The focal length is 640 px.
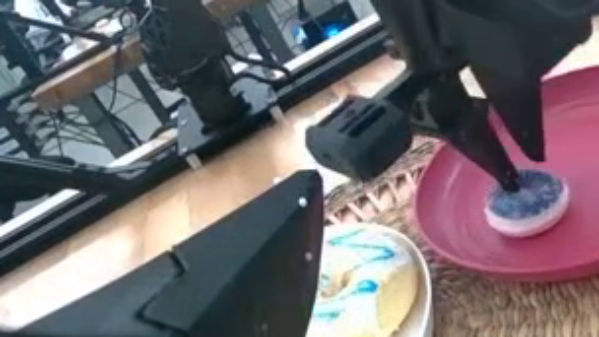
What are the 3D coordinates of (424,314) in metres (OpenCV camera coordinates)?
(0.063, 0.072, 0.322)

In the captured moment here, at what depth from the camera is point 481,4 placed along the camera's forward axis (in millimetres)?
265

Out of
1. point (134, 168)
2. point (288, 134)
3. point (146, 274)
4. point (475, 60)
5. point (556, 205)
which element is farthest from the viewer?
point (134, 168)

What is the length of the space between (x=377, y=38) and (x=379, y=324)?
509mm

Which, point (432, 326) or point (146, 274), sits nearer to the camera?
point (146, 274)

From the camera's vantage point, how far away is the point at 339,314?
0.338m

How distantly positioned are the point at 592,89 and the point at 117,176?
1.750ft

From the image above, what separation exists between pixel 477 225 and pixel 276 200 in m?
0.302

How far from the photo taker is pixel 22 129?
6.780 ft

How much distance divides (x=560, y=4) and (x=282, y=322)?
0.683 ft

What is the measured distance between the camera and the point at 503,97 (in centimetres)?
33.1

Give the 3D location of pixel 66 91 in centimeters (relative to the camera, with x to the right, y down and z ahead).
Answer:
(-57.6, -20.1, 175.6)

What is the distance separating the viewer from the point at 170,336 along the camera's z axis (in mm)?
64

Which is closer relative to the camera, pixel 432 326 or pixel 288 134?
pixel 432 326

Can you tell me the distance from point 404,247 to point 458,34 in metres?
0.127

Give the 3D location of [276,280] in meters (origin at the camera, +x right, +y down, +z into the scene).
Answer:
(-0.002, 0.014, 0.087)

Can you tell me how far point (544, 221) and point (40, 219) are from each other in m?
0.623

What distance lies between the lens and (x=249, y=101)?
785 millimetres

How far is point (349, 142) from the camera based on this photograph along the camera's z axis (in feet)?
0.926

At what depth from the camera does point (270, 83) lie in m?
0.801

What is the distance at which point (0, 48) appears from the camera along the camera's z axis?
6.603 feet

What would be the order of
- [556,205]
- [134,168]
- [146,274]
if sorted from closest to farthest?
[146,274] → [556,205] → [134,168]
